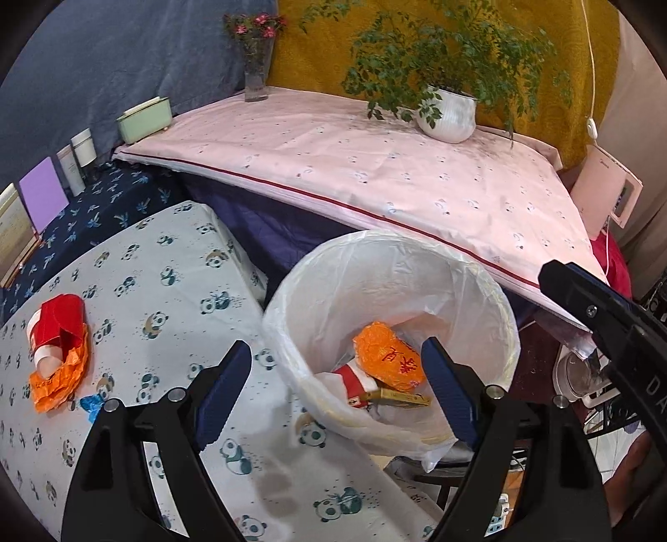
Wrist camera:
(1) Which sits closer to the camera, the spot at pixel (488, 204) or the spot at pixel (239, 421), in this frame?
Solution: spot at pixel (239, 421)
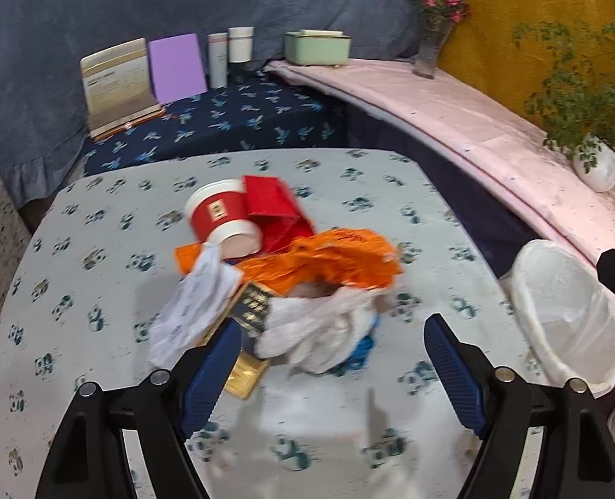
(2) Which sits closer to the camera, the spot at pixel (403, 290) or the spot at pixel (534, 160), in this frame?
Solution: spot at pixel (403, 290)
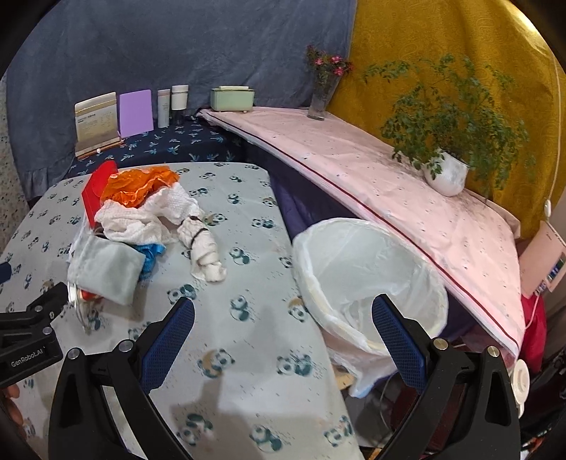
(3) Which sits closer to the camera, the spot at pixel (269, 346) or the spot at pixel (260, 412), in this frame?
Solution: spot at pixel (260, 412)
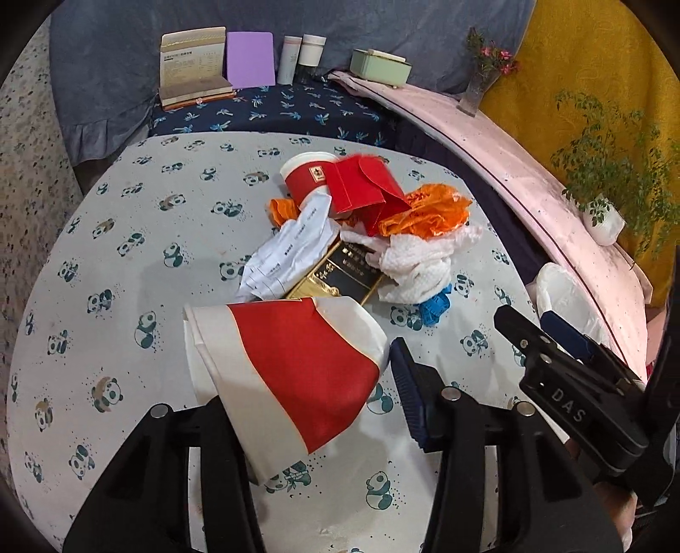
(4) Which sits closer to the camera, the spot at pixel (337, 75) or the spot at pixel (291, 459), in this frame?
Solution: spot at pixel (291, 459)
